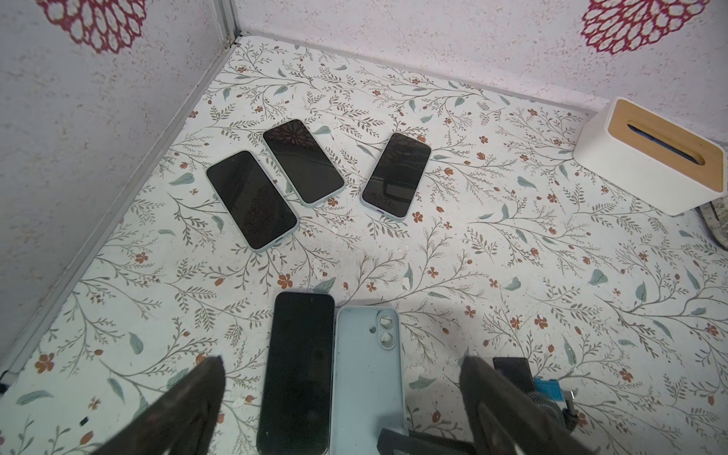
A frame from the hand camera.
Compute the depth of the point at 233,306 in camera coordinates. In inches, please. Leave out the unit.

12.0

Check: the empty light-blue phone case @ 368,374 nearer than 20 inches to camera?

Yes.

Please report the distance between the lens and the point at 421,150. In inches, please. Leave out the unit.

16.6

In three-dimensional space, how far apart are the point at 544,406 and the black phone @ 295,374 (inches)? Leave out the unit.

9.0

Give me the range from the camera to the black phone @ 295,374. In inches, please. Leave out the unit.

10.7

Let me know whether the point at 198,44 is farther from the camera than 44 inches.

No.

